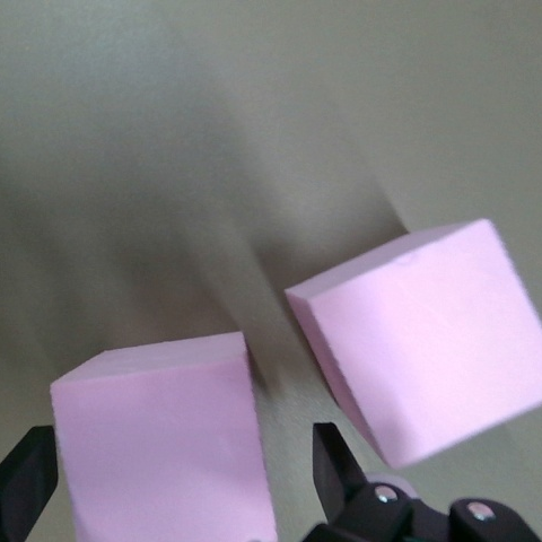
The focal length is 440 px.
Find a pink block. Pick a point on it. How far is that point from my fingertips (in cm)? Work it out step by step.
Where the fingertips would meet: pixel (186, 431), depth ≈ 16.4 cm
Pink block: pixel (162, 446), depth ≈ 13.7 cm
Ahead = object depth − fingertip depth = 13.7 − 16.4 = -2.7 cm
Right of the fingertips ≈ -0.6 cm
Down from the fingertips ≈ -0.5 cm
Total distance = √(ahead² + right² + down²) = √((-2.7)² + (-0.6)² + (-0.5)²) = 2.8 cm
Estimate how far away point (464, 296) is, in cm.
12.8
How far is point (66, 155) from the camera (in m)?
0.195
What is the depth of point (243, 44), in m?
0.193
